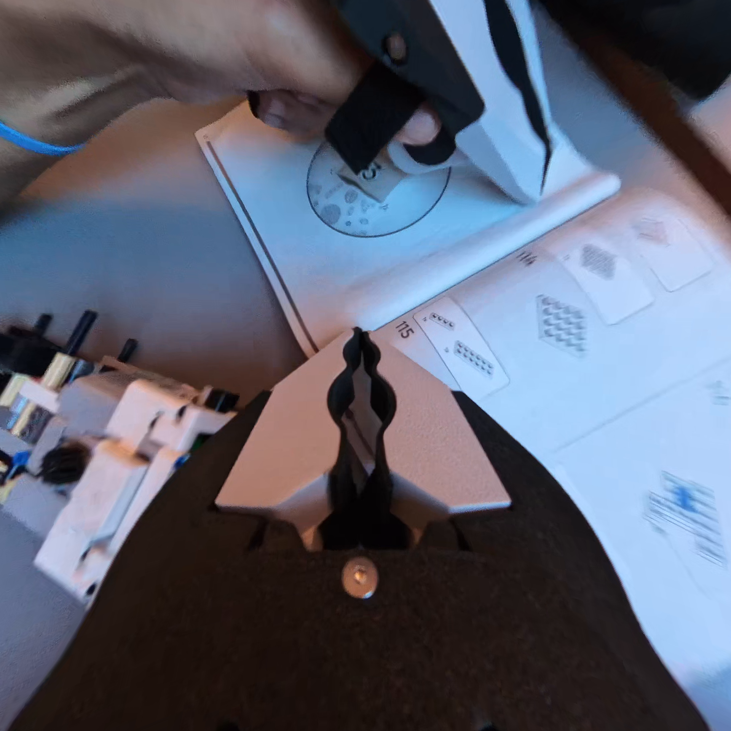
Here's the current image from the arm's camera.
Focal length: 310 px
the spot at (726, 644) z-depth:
0.120 m
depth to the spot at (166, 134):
0.223 m
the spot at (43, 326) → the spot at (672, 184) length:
0.380 m
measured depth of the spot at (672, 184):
0.156 m
